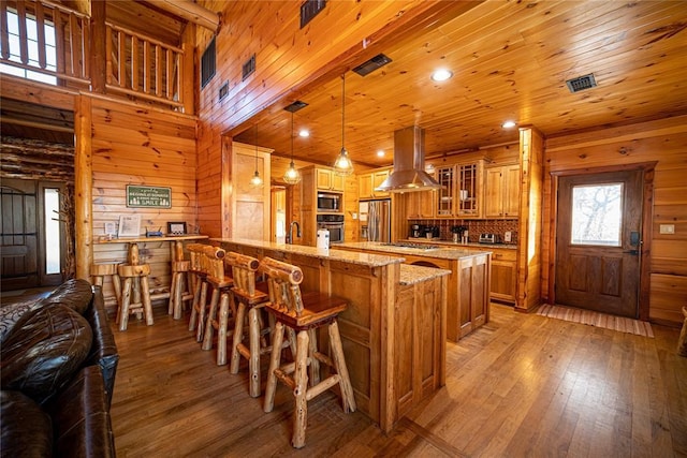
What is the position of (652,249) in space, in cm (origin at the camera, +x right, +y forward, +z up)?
(396, 361, -26)

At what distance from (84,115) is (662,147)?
727 centimetres

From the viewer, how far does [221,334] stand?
8.20 feet

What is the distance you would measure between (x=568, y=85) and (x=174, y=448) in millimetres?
4339

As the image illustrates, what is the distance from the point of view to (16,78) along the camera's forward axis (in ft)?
10.6

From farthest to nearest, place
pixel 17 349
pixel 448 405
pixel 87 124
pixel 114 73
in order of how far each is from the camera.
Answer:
pixel 114 73 > pixel 87 124 > pixel 448 405 > pixel 17 349

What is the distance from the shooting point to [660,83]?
8.93 feet

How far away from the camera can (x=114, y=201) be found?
149 inches

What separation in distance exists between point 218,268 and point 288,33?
2.25 m

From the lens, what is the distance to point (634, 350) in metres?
2.82

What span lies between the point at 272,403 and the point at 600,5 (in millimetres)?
3378

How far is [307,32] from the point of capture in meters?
2.36

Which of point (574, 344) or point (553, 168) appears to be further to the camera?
point (553, 168)

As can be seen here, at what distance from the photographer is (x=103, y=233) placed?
3717 millimetres

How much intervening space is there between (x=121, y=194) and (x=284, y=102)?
2.81 m

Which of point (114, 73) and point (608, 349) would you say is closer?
point (608, 349)

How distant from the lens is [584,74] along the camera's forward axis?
259 cm

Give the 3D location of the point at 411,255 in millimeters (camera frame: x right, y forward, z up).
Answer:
(856, 3537, -337)

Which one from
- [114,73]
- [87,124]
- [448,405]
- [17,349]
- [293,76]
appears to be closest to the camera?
[17,349]

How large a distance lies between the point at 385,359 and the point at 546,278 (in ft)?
12.9

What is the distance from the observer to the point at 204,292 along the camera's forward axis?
119 inches

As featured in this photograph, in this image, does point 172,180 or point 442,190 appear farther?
point 442,190

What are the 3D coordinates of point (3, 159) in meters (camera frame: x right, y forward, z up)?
(-5.54, 4.59, 1.14)
